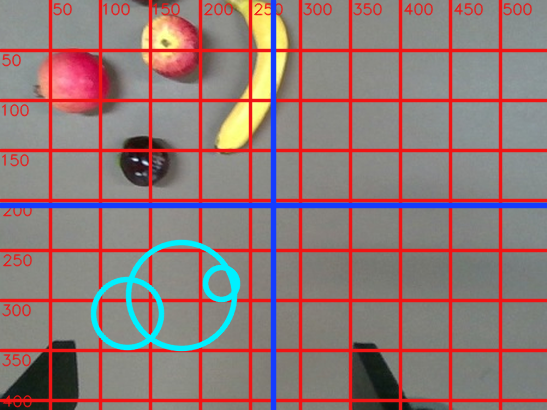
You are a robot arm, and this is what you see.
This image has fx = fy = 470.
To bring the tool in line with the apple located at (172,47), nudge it left.
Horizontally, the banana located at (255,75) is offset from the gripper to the right.
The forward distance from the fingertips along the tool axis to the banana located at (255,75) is 0.40 m.
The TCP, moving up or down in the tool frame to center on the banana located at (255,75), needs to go 0.16 m up.
